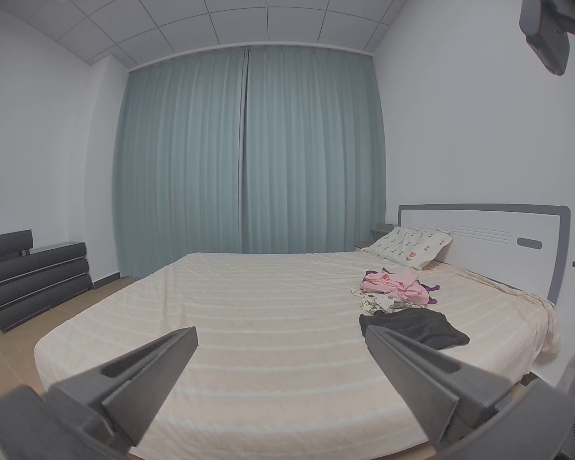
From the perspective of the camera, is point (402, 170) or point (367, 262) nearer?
point (367, 262)

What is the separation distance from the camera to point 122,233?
1809mm

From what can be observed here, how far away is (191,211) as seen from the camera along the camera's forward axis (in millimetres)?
1861

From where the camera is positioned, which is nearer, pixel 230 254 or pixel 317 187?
pixel 230 254

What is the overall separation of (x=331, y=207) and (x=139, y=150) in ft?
7.703

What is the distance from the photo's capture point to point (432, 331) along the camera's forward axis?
0.425 metres

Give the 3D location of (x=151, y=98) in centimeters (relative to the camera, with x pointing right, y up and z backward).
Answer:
(-166.4, 166.8, -168.9)

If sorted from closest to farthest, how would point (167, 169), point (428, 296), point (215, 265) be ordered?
point (428, 296), point (215, 265), point (167, 169)

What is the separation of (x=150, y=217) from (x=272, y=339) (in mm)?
2081

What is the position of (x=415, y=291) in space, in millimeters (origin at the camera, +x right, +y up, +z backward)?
(490, -229, -607)

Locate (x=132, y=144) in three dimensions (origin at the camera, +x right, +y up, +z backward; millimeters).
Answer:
(-1868, 1074, -1725)

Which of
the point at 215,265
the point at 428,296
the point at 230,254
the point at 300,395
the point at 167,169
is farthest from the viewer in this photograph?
the point at 167,169

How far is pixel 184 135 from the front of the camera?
1.778m

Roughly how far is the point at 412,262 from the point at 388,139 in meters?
1.480

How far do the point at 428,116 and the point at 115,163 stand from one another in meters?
3.366

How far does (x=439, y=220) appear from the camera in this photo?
1.191 m

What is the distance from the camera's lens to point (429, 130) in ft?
4.038

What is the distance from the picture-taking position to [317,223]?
197.3 centimetres

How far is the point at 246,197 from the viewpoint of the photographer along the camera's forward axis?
1.903 metres

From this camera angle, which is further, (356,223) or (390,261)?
(356,223)

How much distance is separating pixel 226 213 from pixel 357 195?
1.442 metres

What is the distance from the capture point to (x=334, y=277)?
40.44 inches

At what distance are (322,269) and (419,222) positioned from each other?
3.253ft
